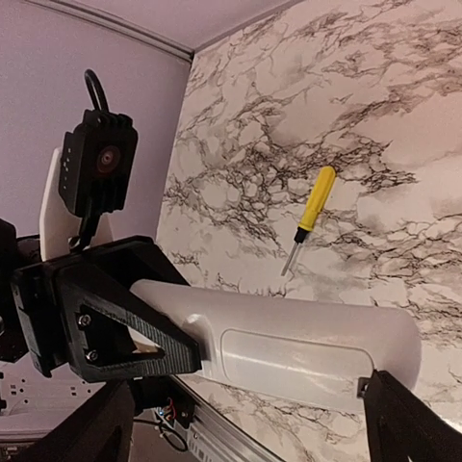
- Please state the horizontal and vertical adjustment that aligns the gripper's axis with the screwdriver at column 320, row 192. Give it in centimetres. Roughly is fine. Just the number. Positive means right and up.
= [9, -5]
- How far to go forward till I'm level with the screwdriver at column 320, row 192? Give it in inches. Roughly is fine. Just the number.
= 12
